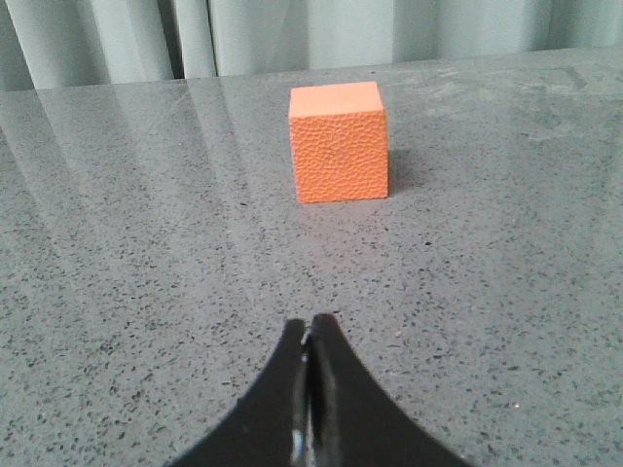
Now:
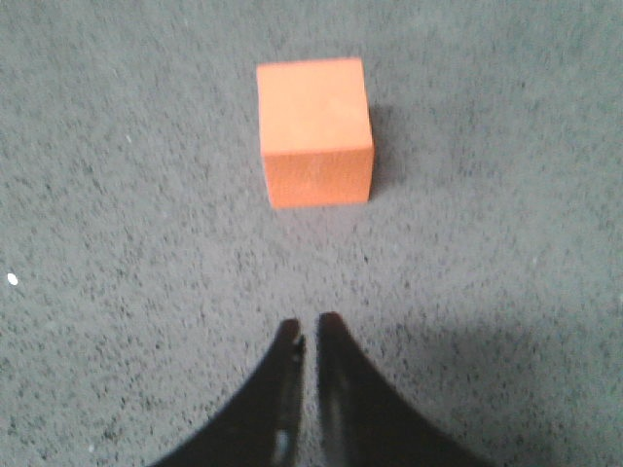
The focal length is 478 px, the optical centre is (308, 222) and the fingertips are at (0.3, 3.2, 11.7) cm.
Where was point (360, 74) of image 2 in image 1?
[376, 86]
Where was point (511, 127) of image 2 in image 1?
[520, 155]
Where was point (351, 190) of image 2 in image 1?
[371, 178]
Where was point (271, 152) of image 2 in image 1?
[297, 116]
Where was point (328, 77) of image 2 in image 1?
[349, 88]
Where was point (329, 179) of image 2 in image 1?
[349, 160]
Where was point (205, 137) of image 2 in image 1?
[246, 170]
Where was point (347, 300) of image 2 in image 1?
[366, 254]
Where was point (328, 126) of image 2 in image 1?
[347, 104]
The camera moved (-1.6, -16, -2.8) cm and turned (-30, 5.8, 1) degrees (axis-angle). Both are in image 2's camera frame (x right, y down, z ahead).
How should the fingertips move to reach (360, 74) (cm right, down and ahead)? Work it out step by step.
Same point in image 1: (376, 86)
Lens distortion: small
Without the rotation = (376, 86) rotated by (30, -5.8, -1) degrees = (336, -268)
Parallax in y = -268 - 74 = -342 px
Pixels from centre = -268 - 222 = -490 px
Depth = (focal length · move down - pixels from centre · move ahead) / parallax = (478 · (-16) - (-490) · (-2.8)) / (-342) = (-7648 - 1372) / (-342) = -9020 / (-342) = 26.4 cm
Right of the camera = (x - centre x) · depth / focal length = (360 - 308) · 26.4 / 478 = 2.9 cm
Down from the camera = (y - centre y) · depth / focal length = (74 - 222) · 26.4 / 478 = -8.2 cm
From the fingertips = (right, down, depth) - fingertips = (2.9, -8.2, 26.4) - (0.3, 3.2, 11.7) = (2.6, -11.4, 14.7) cm
Would the fingertips close on that exact spot? no
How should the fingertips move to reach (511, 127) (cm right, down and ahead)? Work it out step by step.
Same point in image 1: (520, 155)
Lens distortion: small
Without the rotation = (520, 155) rotated by (30, -5.8, -1) degrees = (504, -145)
Parallax in y = -145 - 127 = -272 px
Pixels from centre = -145 - 222 = -367 px
Depth = (focal length · move down - pixels from centre · move ahead) / parallax = (478 · (-16) - (-367) · (-2.8)) / (-272) = (-7648 - 1027.6) / (-272) = -8675.6 / (-272) = 31.9 cm
Right of the camera ≈ 13.4 cm
Down from the camera ≈ -6.2 cm
From the fingertips = (right, down, depth) - fingertips = (13.4, -6.2, 31.9) - (0.3, 3.2, 11.7) = (13.1, -9.4, 20.2) cm
Would the fingertips close on that exact spot? no
